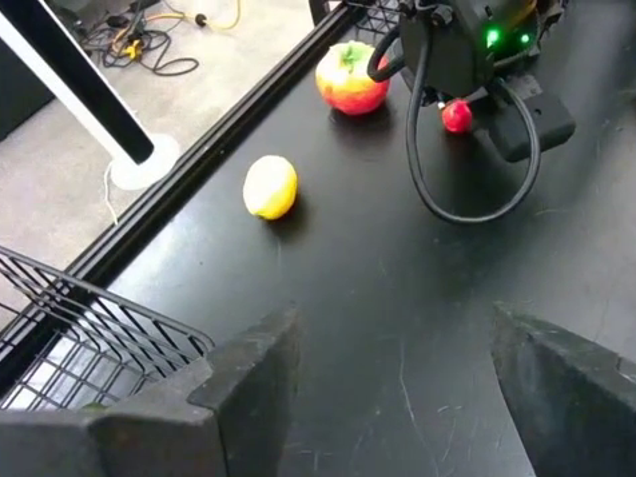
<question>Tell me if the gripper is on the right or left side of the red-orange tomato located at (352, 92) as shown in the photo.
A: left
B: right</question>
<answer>B</answer>
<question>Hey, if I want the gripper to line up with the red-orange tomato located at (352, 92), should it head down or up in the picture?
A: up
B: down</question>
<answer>A</answer>
